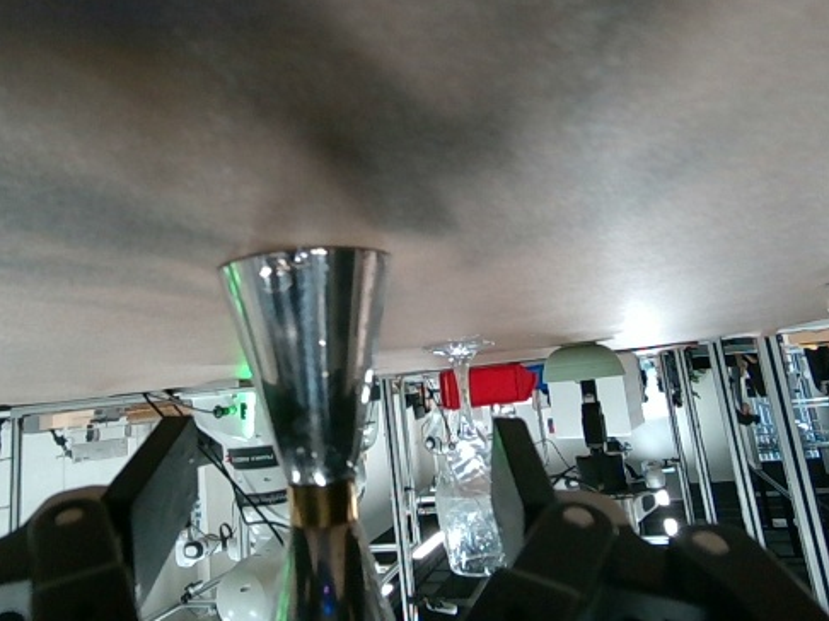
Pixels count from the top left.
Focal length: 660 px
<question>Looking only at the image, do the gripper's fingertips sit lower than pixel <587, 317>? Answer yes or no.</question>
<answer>yes</answer>
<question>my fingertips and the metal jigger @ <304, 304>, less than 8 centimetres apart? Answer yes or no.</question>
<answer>yes</answer>
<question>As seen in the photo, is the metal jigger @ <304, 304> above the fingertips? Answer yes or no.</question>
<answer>yes</answer>
